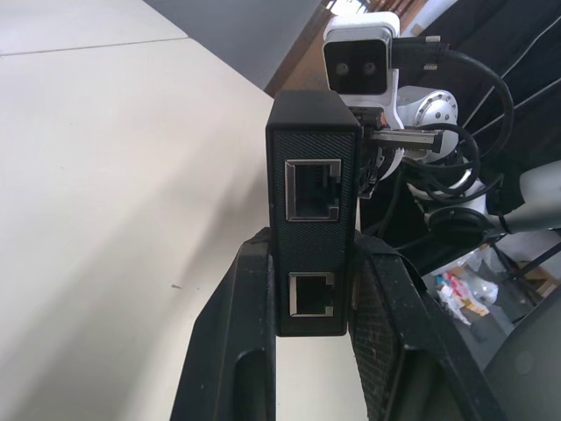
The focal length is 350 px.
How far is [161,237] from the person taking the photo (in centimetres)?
25.5

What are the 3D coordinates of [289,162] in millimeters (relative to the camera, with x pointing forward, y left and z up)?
(77, -2, 11)

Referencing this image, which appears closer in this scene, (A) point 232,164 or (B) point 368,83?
(B) point 368,83

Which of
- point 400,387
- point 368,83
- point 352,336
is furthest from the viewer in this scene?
point 368,83

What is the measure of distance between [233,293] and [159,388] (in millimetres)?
151

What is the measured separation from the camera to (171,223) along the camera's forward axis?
27.0 centimetres

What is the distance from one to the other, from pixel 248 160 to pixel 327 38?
0.226 metres

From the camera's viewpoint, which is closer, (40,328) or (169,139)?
(40,328)

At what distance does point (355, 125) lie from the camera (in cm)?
7.4

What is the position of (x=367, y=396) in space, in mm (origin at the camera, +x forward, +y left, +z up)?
(73, -19, -39)

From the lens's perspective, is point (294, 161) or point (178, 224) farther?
point (178, 224)

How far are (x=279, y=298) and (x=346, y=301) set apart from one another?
17 millimetres

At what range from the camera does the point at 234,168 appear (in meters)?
0.385

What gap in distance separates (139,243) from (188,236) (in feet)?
0.137

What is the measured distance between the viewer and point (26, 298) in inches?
6.85

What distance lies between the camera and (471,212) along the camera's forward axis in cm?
38.6

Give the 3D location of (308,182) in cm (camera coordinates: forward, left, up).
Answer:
(7.7, -0.6, 0.7)

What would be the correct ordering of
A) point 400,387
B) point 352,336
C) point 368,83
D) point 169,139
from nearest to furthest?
point 400,387
point 352,336
point 368,83
point 169,139

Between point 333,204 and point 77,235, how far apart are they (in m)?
0.196

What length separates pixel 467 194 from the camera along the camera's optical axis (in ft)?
1.272

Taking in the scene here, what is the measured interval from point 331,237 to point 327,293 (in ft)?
0.051

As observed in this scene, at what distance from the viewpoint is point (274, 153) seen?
0.251 feet

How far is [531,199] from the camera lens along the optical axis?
1.228 feet
